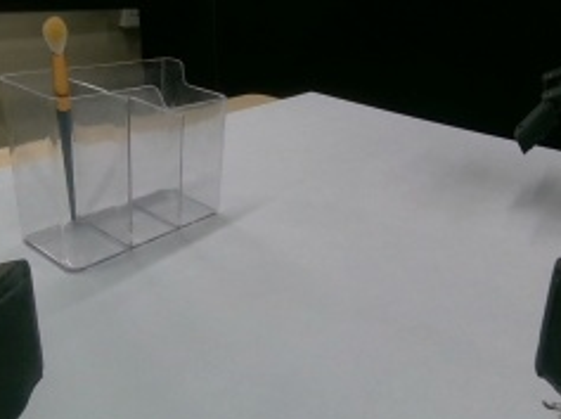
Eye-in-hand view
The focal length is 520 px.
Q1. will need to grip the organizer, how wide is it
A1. around 0.131m

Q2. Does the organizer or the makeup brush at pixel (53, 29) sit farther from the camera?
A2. the organizer

